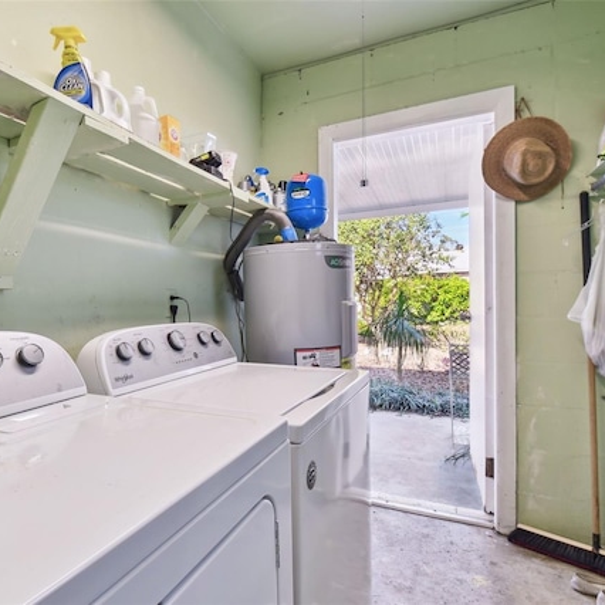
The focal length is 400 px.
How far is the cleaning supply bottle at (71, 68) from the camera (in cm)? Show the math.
Endpoints: (70, 25), (76, 101)
True size ≈ 18.9 cm
Size in the image = √((76 − 70)² + (101 − 25)²) = 76 px
Distance = focal length × true size ÷ size in the image = 400 × 18.9 ÷ 76 = 99.5 cm
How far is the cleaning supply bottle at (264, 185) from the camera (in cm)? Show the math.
Endpoints: (265, 167), (266, 203)
True size ≈ 18.3 cm
Size in the image = √((266 − 265)² + (203 − 167)²) = 36 px
Distance = focal length × true size ÷ size in the image = 400 × 18.3 ÷ 36 = 203.3 cm
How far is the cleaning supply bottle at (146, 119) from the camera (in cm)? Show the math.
Endpoints: (143, 88), (145, 141)
True size ≈ 17.0 cm
Size in the image = √((145 − 143)² + (141 − 88)²) = 53 px
Distance = focal length × true size ÷ size in the image = 400 × 17.0 ÷ 53 = 128.3 cm
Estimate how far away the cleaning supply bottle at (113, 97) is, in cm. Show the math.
Endpoints: (99, 71), (130, 131)
True size ≈ 18.9 cm
Size in the image = √((130 − 99)² + (131 − 71)²) = 68 px
Distance = focal length × true size ÷ size in the image = 400 × 18.9 ÷ 68 = 111.2 cm
